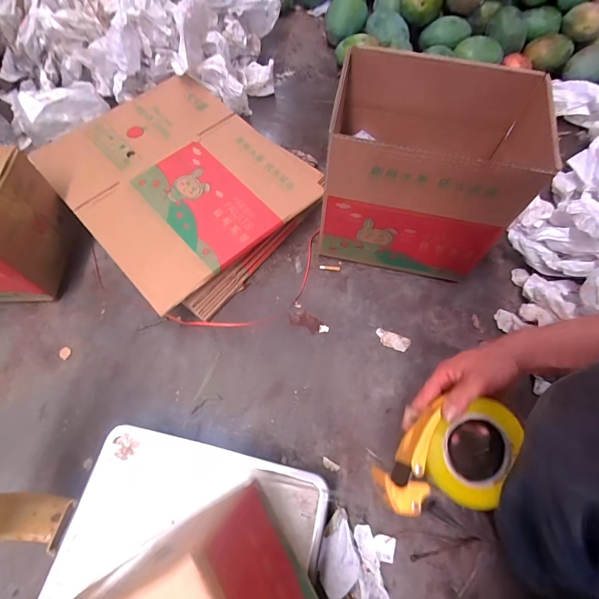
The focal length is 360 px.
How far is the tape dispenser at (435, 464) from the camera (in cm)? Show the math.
Edge pixels: (373, 467), (512, 467)
True span: about 16.9 cm
Span in pixels = 512 - 373 = 139 px
Distance from the camera = focal length * true span / span in pixels = 360 * 16.9 / 139 = 43.8 cm
